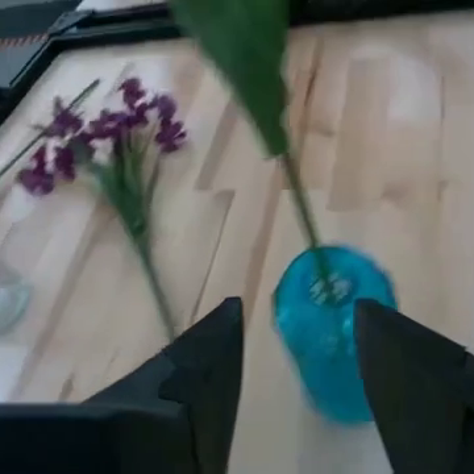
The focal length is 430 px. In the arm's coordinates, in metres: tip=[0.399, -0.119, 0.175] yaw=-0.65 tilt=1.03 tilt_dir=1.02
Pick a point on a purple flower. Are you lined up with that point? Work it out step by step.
Purple flower: pixel (107, 132)
Where the gripper would land if it went straight down: (333, 463)
Error right in the image ≈ -0.198 m
Error up in the image ≈ 0.310 m
Image right, in the arm's axes = (cos(yaw), sin(yaw)) = (cos(-0.65), sin(-0.65)) = (0.796, -0.605)
Image up, in the arm's axes = (-sin(yaw), cos(yaw)) = (0.605, 0.796)
Move = error right · image right + error up · image up = -0.198 · (0.796, -0.605) + 0.310 · (0.605, 0.796) = (0.030, 0.367) m
New position = tip + move = (0.399, -0.119) + (0.030, 0.367) = (0.429, 0.248) m
Length of the move = √(0.030² + 0.367²) = 0.368 m
Lined up (within 0.02 m)? 0.368 ≥ 0.02, so no
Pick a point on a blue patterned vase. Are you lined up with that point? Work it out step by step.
Blue patterned vase: pixel (331, 320)
Where the gripper would land if it went straight down: (333, 463)
Error right in the image ≈ 0.008 m
Error up in the image ≈ 0.026 m
Image right, in the arm's axes = (cos(yaw), sin(yaw)) = (cos(-0.65), sin(-0.65)) = (0.796, -0.605)
Image up, in the arm's axes = (-sin(yaw), cos(yaw)) = (0.605, 0.796)
Move = error right · image right + error up · image up = 0.008 · (0.796, -0.605) + 0.026 · (0.605, 0.796) = (0.022, 0.016) m
New position = tip + move = (0.399, -0.119) + (0.022, 0.016) = (0.421, -0.103) m
Length of the move = √(0.022² + 0.016²) = 0.027 m
Lined up (within 0.02 m)? 0.027 ≥ 0.02, so no
